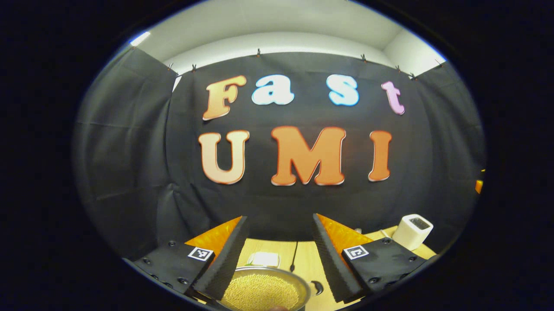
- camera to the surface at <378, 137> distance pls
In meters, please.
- 0.446 m
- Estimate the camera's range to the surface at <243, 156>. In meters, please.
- 0.533 m
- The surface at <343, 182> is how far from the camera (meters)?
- 0.503 m
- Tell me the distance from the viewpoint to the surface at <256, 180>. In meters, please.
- 0.551 m
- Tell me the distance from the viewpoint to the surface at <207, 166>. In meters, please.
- 0.570 m
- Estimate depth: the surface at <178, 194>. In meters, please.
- 0.645 m
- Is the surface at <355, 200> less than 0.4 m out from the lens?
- no
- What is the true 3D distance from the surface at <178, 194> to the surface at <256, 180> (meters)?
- 0.521 m
